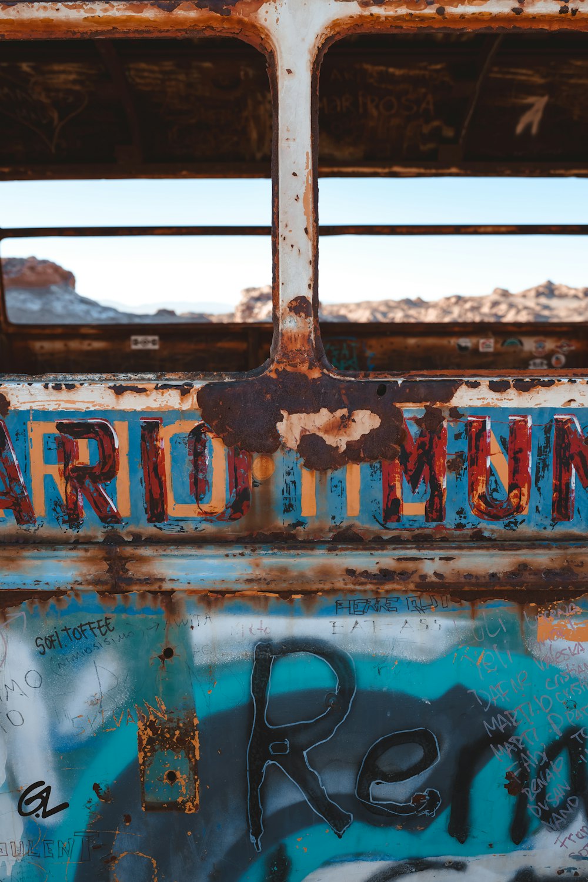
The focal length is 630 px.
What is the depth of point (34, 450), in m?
0.97
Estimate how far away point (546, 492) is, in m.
0.98
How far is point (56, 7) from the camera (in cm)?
92.2
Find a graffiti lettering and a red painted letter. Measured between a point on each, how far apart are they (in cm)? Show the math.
Graffiti lettering: pixel (296, 733), depth ~ 99.8 cm
Red painted letter: pixel (86, 473), depth ~ 97.6 cm
Offset in the image plane ~ 52.2 cm
Depth offset = 99.8 - 97.6 = 2.2 cm
Distance = sqrt(offset in the image plane**2 + depth offset**2) = sqrt(52.2**2 + 2.2**2) = 52.2 cm
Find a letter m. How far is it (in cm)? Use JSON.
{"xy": [415, 472], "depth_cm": 97.3}
